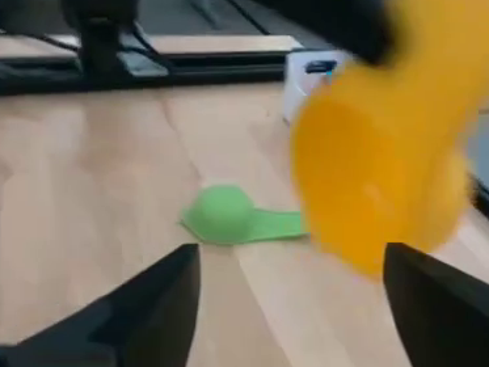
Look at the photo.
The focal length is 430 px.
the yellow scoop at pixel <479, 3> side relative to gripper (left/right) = right
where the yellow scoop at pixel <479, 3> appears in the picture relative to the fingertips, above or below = above
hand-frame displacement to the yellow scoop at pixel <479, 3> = right: 0.041 m, up: 0.061 m and forward: 0.008 m
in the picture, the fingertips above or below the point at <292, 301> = above
